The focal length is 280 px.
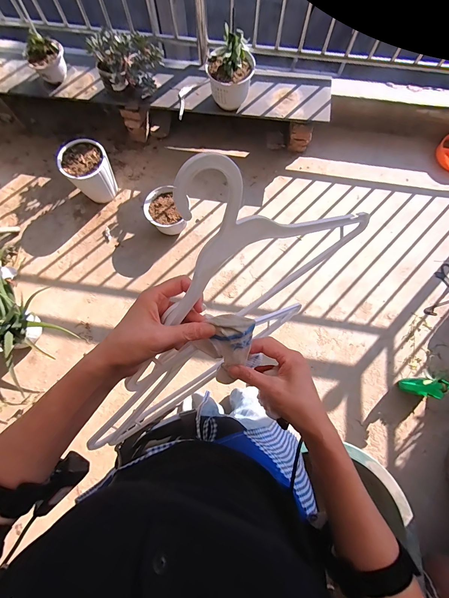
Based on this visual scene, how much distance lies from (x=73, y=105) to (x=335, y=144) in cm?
163.5

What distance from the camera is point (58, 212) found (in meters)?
1.69

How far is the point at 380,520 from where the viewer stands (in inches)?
11.31

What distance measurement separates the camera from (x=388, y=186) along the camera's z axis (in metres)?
1.68

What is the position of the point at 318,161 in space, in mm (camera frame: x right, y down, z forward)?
(582, -851, 1710)

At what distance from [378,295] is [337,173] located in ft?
2.62

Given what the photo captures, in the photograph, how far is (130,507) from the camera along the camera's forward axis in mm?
211

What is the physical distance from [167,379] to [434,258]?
172.0cm

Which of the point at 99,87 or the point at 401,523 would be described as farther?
the point at 99,87

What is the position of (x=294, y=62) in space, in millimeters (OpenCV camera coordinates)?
(377, -1265, 1484)

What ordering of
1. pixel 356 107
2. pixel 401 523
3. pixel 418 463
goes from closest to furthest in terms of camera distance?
pixel 401 523 < pixel 418 463 < pixel 356 107

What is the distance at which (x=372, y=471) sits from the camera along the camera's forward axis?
1.06 m

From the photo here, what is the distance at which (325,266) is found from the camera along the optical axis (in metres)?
1.56

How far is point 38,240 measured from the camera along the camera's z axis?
5.370 ft

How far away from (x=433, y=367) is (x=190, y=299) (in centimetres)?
152.4

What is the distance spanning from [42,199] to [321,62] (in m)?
1.76

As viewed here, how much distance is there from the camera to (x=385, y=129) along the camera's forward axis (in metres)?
1.69

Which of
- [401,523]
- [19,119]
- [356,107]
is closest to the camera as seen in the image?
[401,523]

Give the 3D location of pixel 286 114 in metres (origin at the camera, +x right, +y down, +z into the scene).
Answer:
(0.330, -0.981, 1.475)

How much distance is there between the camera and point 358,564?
28.5cm

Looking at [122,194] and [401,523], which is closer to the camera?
[401,523]

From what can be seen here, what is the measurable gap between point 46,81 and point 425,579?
2.86m

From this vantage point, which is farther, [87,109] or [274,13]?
[87,109]
